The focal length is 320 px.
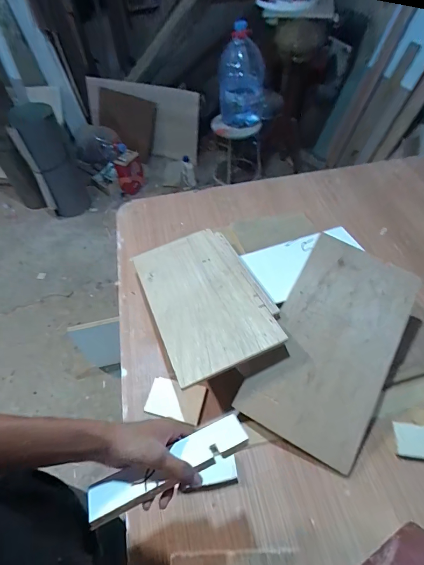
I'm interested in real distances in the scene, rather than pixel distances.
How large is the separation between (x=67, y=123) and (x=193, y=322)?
224.0 centimetres

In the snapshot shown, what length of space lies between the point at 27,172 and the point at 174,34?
149.2 cm

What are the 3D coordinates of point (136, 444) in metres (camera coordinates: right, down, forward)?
(-0.090, 0.193, 0.381)

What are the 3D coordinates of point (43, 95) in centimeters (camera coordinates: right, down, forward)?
(-112.8, -125.5, 215.2)

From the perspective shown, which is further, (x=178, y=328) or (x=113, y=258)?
(x=113, y=258)

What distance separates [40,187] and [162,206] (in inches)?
51.84

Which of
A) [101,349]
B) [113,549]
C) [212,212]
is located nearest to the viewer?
[113,549]

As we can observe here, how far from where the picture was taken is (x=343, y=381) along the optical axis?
615 mm

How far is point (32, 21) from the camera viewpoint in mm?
1556

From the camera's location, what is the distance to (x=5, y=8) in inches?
62.45

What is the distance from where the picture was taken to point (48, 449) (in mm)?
357

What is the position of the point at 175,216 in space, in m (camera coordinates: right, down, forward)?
(-0.113, -0.203, 0.986)

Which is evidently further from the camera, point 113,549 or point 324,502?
point 324,502

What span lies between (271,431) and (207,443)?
0.227m

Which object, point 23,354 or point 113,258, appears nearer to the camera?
point 23,354

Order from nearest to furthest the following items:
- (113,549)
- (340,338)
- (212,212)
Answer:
(113,549) < (340,338) < (212,212)

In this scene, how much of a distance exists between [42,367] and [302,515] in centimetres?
136.1

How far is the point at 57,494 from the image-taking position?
0.441 metres

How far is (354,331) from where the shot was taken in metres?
0.646

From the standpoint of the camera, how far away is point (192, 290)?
0.741m

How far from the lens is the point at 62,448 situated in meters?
0.363

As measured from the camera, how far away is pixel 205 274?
0.760 meters

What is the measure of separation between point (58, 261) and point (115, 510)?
68.00 inches
